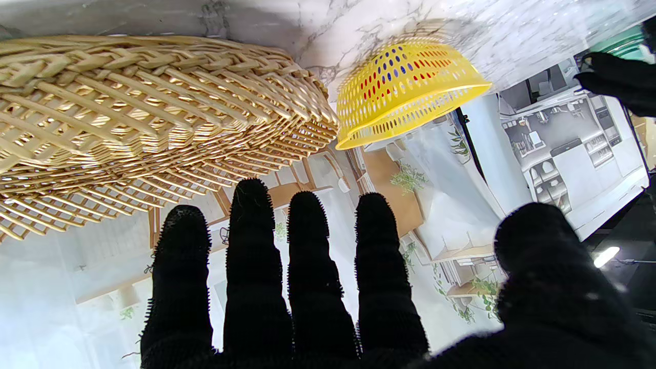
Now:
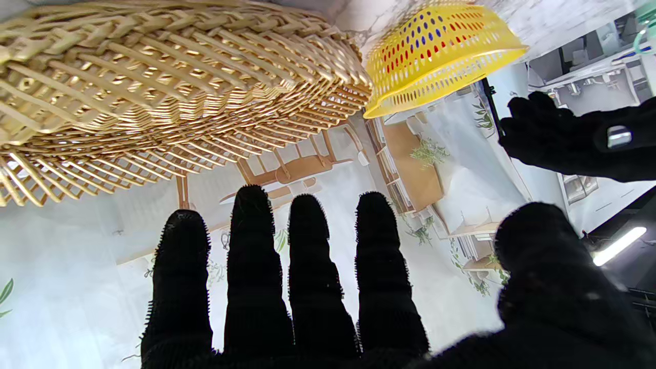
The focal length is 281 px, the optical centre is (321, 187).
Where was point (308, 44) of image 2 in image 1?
[266, 82]
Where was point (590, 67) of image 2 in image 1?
[555, 97]
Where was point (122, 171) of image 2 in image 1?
[76, 208]
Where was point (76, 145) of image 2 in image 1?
[23, 182]
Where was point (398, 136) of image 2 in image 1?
[378, 163]
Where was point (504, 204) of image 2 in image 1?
[483, 228]
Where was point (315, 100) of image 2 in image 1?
[286, 132]
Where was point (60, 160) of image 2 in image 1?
[2, 198]
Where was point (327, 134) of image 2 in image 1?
[307, 162]
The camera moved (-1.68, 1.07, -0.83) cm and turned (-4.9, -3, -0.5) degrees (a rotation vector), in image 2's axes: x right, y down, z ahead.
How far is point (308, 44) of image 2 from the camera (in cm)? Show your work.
In image 1: (266, 82)
Lens distortion: small
With the camera's turn undone = (266, 82) rotated by (4.9, 3, 0.5) degrees = (280, 54)
Disparity in x = 280 - 308 = -28 px
Pixels from centre = 280 - 321 = -41 px
Depth = (focal length * move right - pixels from centre * move ahead) / disparity = (281 * (-1.68) - (-41) * (-0.83)) / (-28) = (-472.08 - 34.03) / (-28) = -506.11 / (-28) = 18.1 cm
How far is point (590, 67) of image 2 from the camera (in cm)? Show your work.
In image 1: (555, 97)
Lens distortion: small
With the camera's turn undone = (555, 97) rotated by (4.9, 3, 0.5) degrees = (590, 67)
Disparity in x = 590 - 590 = 0 px, too small to triangulate
Estimated depth ≈ 214.1 cm
